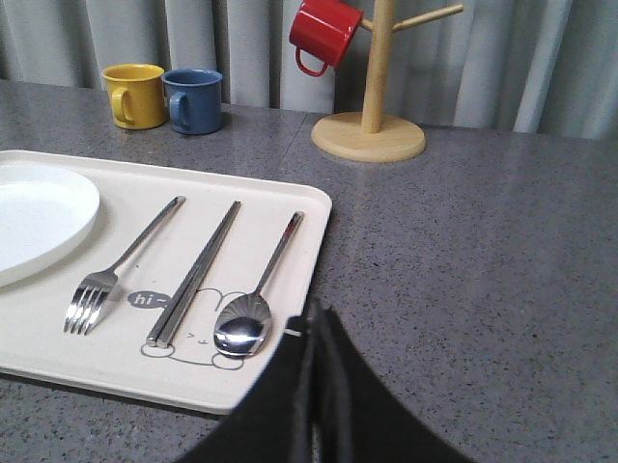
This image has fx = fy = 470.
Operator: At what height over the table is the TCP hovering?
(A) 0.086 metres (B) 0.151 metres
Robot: B
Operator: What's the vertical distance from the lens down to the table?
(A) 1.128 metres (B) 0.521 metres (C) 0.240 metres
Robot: C
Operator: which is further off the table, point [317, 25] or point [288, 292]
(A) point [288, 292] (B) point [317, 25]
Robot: B
